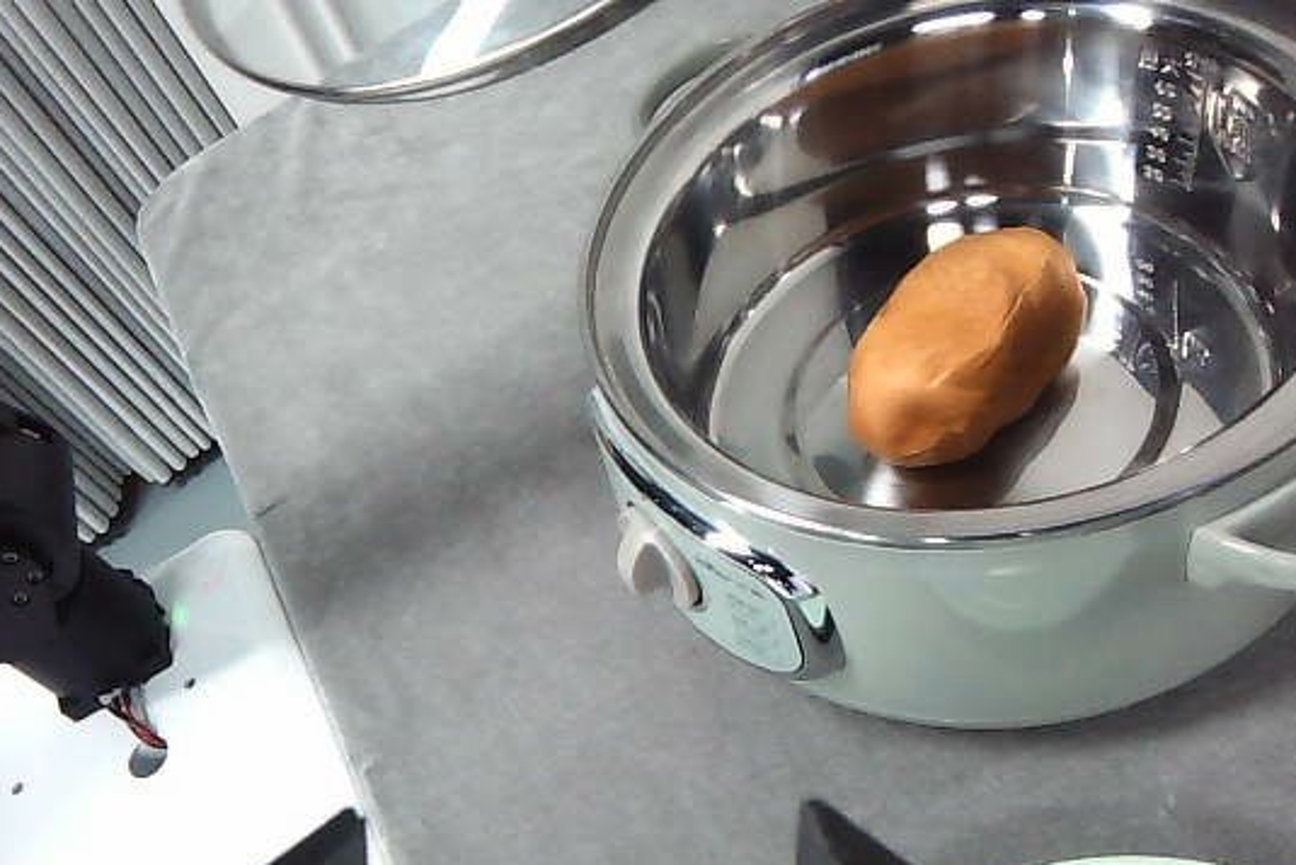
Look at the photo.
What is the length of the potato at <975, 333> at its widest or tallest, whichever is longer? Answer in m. 0.088 meters
